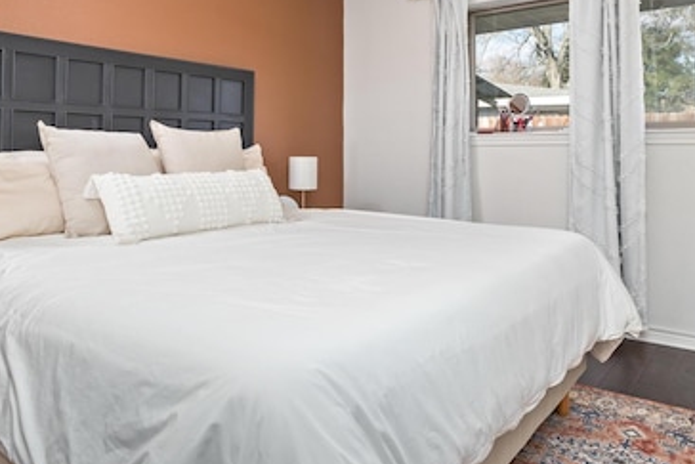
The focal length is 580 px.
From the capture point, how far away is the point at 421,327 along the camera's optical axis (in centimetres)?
128

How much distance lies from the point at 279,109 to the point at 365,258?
2412 mm

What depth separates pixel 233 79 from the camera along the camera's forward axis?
3.58 metres

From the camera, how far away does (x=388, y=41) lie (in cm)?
439

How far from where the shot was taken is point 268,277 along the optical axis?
1.59 m

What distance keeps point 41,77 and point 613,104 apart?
3092mm

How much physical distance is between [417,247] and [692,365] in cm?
195

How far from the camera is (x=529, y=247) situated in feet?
7.00

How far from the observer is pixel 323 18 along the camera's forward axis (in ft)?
14.4

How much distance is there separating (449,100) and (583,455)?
248 cm

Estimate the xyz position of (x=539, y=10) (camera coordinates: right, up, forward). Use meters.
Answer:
(1.30, 1.51, 3.89)

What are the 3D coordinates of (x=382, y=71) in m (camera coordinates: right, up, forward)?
(0.27, 1.25, 4.44)

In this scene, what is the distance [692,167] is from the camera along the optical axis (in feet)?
11.0

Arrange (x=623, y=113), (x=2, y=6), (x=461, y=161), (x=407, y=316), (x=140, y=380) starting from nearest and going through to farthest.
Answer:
1. (x=140, y=380)
2. (x=407, y=316)
3. (x=2, y=6)
4. (x=623, y=113)
5. (x=461, y=161)

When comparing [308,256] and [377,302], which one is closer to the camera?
[377,302]

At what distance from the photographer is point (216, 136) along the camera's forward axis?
9.95 ft

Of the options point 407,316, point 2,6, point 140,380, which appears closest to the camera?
point 140,380

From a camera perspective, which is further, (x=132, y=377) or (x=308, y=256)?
(x=308, y=256)

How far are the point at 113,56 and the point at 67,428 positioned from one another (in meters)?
2.23

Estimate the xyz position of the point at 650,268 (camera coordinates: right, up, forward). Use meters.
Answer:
(1.75, -0.19, 3.52)

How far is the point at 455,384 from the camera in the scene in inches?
51.5

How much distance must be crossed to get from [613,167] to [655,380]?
119cm

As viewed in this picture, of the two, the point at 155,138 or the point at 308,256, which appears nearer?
the point at 308,256
